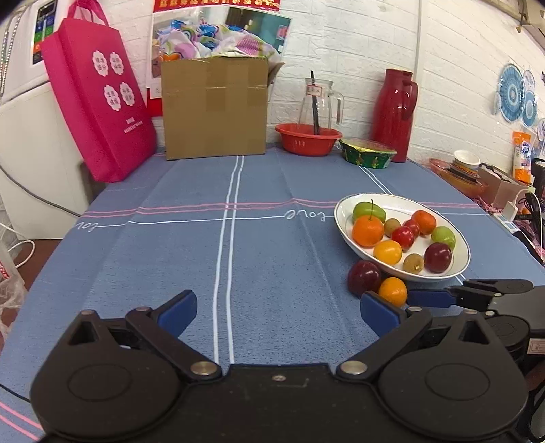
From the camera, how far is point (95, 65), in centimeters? 33.3
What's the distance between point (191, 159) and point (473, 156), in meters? 0.902
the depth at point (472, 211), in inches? 17.6
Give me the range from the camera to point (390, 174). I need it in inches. 22.5
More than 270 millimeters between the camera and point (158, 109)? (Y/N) Y
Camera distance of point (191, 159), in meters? 0.565
